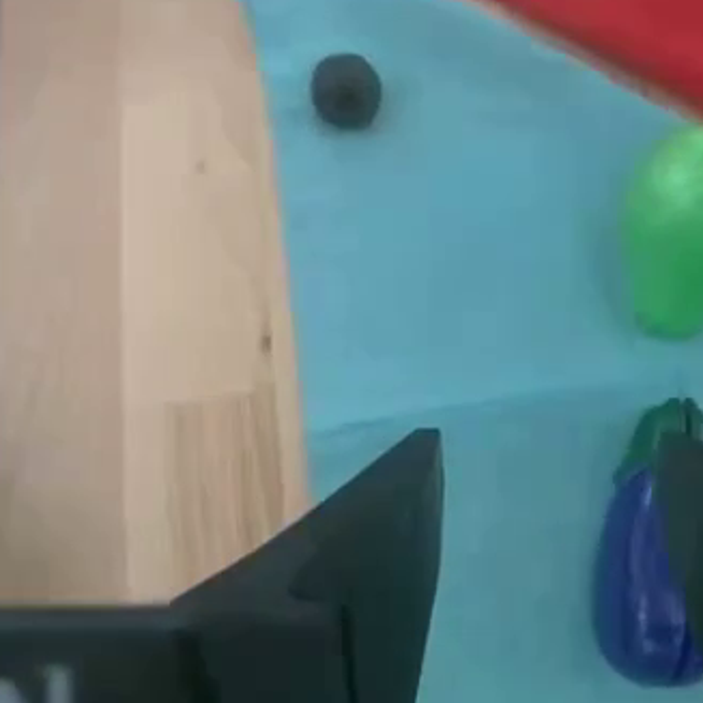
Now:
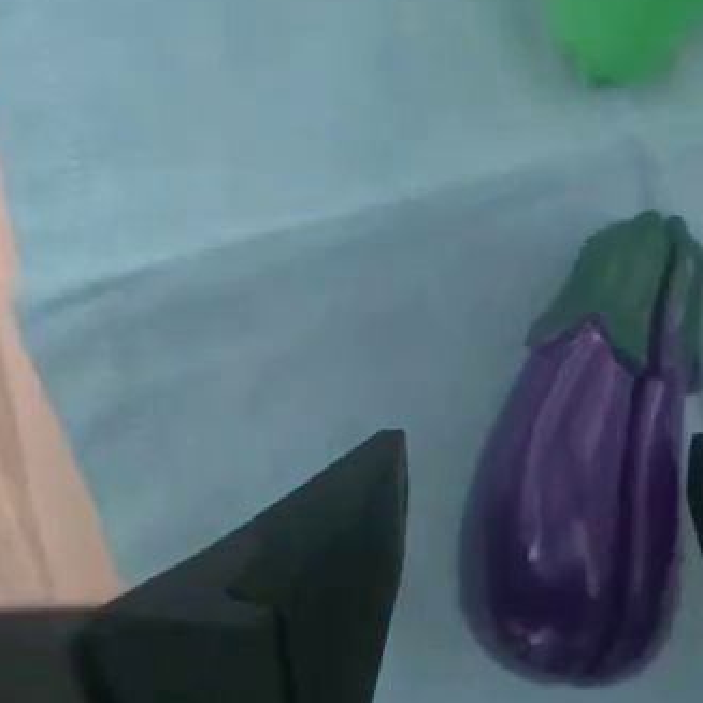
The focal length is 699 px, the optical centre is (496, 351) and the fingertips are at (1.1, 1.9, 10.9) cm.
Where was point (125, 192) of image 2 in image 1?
[371, 369]
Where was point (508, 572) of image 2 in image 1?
[627, 625]
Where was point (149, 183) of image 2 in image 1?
[386, 366]
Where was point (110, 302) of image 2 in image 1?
[358, 436]
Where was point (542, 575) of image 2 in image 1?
[648, 626]
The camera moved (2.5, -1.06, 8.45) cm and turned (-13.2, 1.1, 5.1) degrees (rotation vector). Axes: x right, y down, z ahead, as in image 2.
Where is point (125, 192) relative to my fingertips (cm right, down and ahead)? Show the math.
Match in image 1: (371, 369)
Lens distortion: small
Corrected for the turn = (371, 369) rotated by (13.2, -1.1, -5.1) degrees = (349, 218)
Disparity in x = 349 - 125 = 224 px
Pixels from centre = 349 - 496 = -147 px
Depth = (focal length * move right - pixels from centre * move ahead) / disparity = (699 * 2.5 - (-147) * 8.45) / 224 = (1747.5 - (-1242.15)) / 224 = 2989.65 / 224 = 13.3 cm
Right of the camera = (x - centre x) * depth / focal length = (125 - 496) * 13.3 / 699 = -7.1 cm
Down from the camera = (y - centre y) * depth / focal length = (192 - 351) * 13.3 / 699 = -3.0 cm
From the fingertips = (right, down, depth) - fingertips = (-7.1, -3.0, 13.3) - (1.1, 1.9, 10.9) = (-8.2, -4.9, 2.4) cm
Would closing now pinch that exact spot? no
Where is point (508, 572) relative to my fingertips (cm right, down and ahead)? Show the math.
Match in image 1: (627, 625)
Lens distortion: small
Corrected for the turn = (627, 625) rotated by (13.2, -1.1, -5.1) degrees = (621, 440)
Disparity in y = 440 - 572 = -132 px
Pixels from centre = 440 - 351 = 89 px
Depth = (focal length * move down - pixels from centre * move ahead) / disparity = (699 * (-1.06) - 89 * 8.45) / (-132) = (-740.94 - 752.05) / (-132) = -1492.99 / (-132) = 11.3 cm
Right of the camera = (x - centre x) * depth / focal length = (508 - 496) * 11.3 / 699 = 0.2 cm
Down from the camera = (y - centre y) * depth / focal length = (572 - 351) * 11.3 / 699 = 3.6 cm
From the fingertips = (right, down, depth) - fingertips = (0.2, 3.6, 11.3) - (1.1, 1.9, 10.9) = (-0.9, 1.7, 0.4) cm
Would closing now pinch that exact spot? maybe
